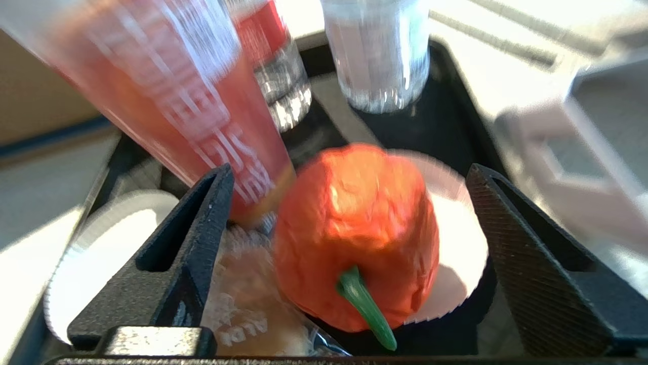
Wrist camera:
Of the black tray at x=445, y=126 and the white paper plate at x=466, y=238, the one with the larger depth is the black tray.
